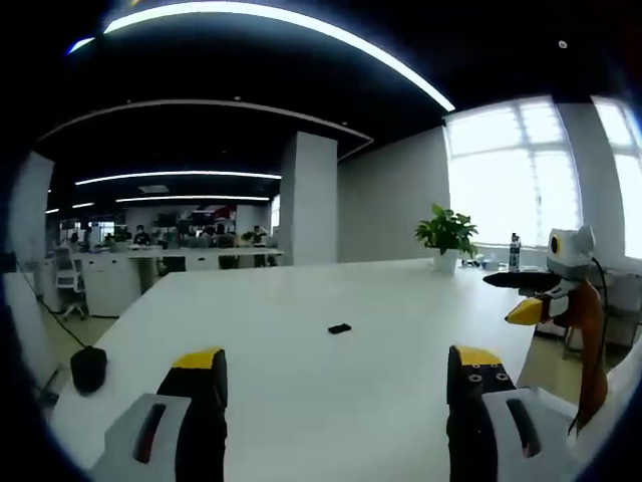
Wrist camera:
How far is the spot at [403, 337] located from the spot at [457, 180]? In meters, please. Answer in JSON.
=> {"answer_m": 2.68}
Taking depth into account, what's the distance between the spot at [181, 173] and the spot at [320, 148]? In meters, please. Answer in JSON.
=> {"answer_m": 3.27}
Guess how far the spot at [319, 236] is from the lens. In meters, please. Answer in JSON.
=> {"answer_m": 3.23}
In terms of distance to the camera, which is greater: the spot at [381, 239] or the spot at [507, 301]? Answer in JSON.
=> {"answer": "spot at [381, 239]"}
